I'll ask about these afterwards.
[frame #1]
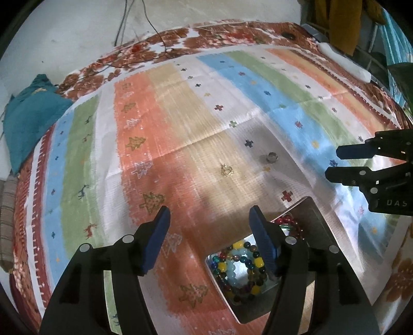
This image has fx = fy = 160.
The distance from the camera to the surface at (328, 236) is 13.6 cm.
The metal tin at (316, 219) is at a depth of 15.3 cm.
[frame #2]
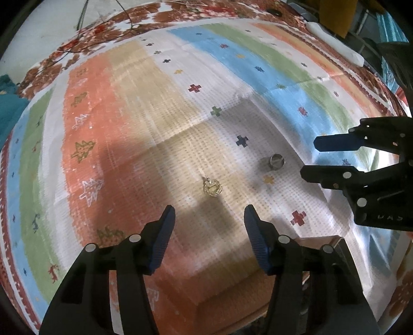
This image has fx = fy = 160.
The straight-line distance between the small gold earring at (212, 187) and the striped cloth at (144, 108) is 14.8 cm.
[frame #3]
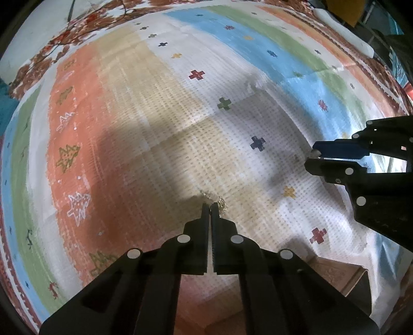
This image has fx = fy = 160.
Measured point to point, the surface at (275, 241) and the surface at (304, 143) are 10.6 cm apart.
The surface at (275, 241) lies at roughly 12.3 cm from the camera.
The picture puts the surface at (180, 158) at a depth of 14.1 cm.
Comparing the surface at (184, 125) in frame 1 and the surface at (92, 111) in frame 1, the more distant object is the surface at (92, 111) in frame 1.
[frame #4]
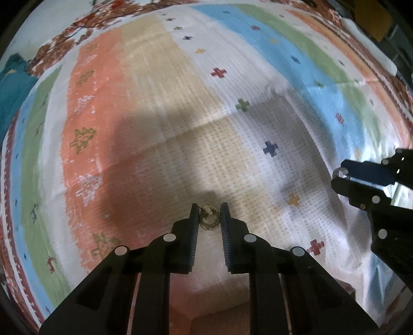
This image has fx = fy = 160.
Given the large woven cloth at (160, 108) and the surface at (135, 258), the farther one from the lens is the large woven cloth at (160, 108).
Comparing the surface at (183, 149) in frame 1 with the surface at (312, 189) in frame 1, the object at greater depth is the surface at (183, 149) in frame 1.
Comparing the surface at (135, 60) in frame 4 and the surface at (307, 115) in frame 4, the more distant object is the surface at (135, 60) in frame 4.
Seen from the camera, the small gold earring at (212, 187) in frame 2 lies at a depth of 16.7 cm.
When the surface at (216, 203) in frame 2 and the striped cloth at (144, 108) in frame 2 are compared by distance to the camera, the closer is the surface at (216, 203) in frame 2.
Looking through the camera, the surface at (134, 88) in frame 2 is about 21.9 cm away.
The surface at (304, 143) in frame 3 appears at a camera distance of 14.9 cm.
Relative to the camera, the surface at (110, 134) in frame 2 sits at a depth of 18.4 cm.
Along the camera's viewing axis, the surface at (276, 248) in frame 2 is 7.2 cm out.
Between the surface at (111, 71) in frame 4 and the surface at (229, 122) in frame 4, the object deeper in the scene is the surface at (111, 71) in frame 4.
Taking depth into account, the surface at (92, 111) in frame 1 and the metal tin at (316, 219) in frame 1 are 58.3 cm apart.
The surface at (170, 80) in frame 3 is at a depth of 16.9 cm.
